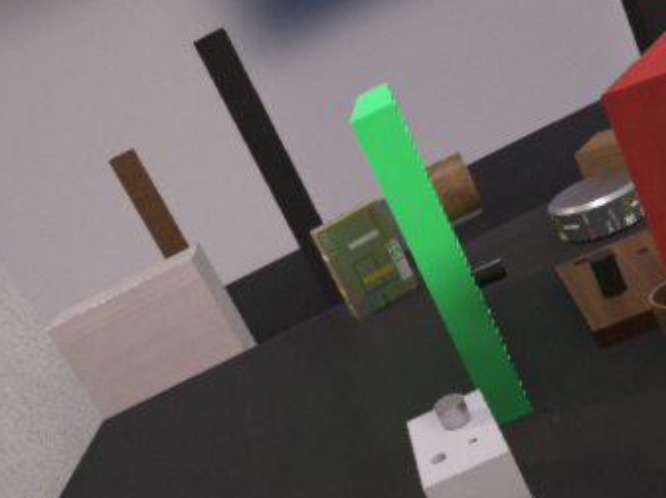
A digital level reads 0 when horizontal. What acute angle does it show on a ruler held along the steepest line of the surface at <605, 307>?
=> Approximately 1°
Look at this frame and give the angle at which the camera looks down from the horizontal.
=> Approximately 12°
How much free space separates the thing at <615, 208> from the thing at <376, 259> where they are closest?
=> Approximately 15 centimetres
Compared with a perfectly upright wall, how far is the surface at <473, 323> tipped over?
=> Approximately 0°
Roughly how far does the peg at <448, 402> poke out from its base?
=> Approximately 1 centimetre
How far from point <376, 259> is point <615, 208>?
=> Approximately 23 centimetres
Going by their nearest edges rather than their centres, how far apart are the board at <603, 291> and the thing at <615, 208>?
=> Approximately 5 centimetres
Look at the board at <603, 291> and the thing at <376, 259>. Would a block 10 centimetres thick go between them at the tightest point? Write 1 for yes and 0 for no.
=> 1
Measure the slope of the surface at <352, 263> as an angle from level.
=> Approximately 90°
